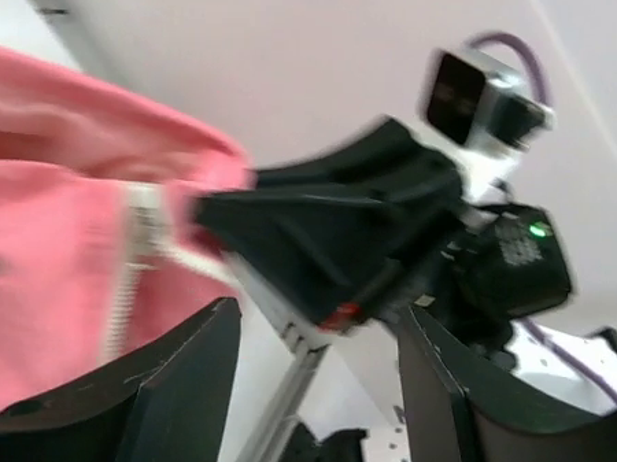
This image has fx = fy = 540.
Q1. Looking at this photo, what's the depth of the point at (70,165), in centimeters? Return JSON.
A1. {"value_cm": 23.0}

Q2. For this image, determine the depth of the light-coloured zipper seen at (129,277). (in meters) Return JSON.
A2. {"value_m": 0.217}

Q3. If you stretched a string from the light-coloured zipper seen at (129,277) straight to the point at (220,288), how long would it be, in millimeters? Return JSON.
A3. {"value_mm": 39}

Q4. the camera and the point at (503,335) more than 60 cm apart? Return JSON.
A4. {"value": false}

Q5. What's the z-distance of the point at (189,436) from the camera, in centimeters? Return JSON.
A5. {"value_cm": 10.3}

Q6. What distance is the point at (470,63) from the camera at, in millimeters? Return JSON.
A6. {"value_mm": 269}

